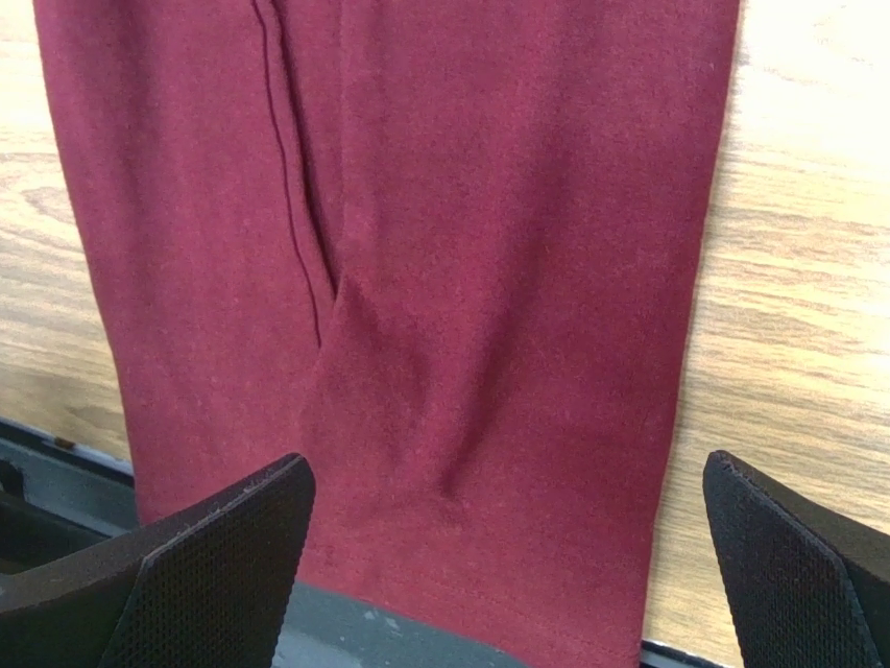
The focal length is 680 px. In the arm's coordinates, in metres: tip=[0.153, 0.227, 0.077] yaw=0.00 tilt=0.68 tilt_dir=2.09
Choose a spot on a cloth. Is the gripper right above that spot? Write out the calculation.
Cloth: at (390, 181)
Spot straight below the gripper: (593, 390)
Gap right in the picture ~ -0.066 m
Gap up in the picture ~ 0.062 m
Picture right, in the arm's axes = (cos(yaw), sin(yaw)) = (cos(0.00), sin(0.00)) = (1.000, 0.000)
Picture up, in the arm's axes = (-sin(yaw), cos(yaw)) = (0.000, 1.000)
Move = gap right * picture right + gap up * picture up = -0.066 * (1.000, 0.000) + 0.062 * (0.000, 1.000) = (-0.066, 0.062) m
Target = tip + move = (0.153, 0.227) + (-0.066, 0.062) = (0.087, 0.289) m
Distance to move = sqrt((-0.066)**2 + 0.062**2) = 0.091 m
Lined up (within 0.02 m)? 0.091 >= 0.02, so no
